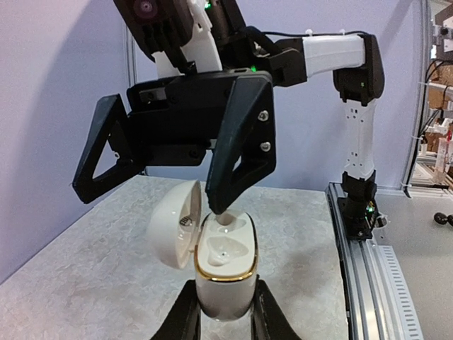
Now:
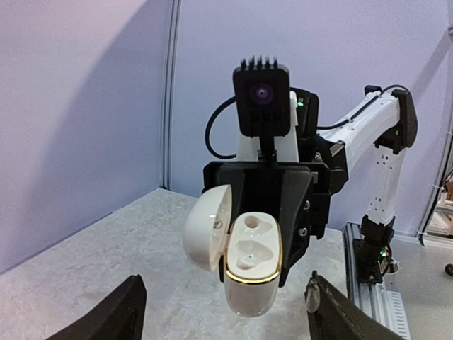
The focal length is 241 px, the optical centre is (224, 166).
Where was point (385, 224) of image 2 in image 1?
[366, 179]
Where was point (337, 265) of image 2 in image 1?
[324, 225]
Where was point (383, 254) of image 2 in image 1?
[370, 210]
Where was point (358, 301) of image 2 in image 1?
[350, 259]
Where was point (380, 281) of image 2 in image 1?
[370, 237]
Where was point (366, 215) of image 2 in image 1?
[345, 172]
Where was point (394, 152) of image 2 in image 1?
[363, 104]
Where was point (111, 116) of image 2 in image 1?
[77, 110]
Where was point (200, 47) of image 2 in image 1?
hidden
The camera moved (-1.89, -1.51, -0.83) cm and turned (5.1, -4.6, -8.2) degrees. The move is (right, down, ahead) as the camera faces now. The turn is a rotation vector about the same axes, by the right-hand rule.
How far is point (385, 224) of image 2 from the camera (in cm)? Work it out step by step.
Match in image 1: (366, 179)
Lens distortion: too large to triangulate
Estimated depth ≈ 46.5 cm
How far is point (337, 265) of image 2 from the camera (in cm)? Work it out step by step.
Match in image 1: (324, 225)
Lens distortion: too large to triangulate
Estimated depth ≈ 54.3 cm
